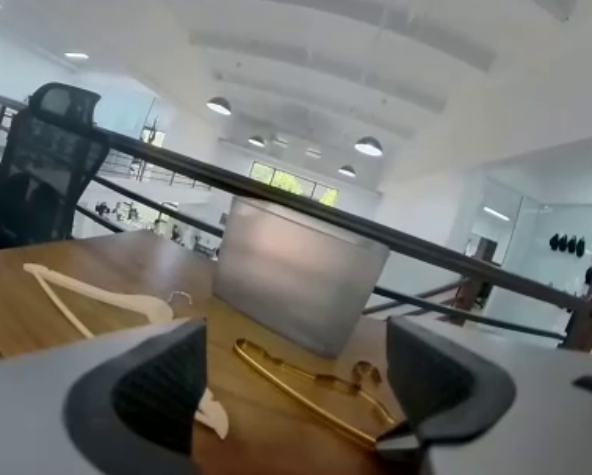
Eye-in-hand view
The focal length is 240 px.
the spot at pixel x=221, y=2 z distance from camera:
266.4 cm
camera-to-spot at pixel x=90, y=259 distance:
43.8 cm
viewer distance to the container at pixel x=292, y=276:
45.6 cm
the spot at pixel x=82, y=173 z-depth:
70.7 cm
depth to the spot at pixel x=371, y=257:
40.7 cm
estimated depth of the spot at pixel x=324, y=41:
315.8 cm
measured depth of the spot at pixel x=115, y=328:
31.3 cm
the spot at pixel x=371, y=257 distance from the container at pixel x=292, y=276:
15.4 cm
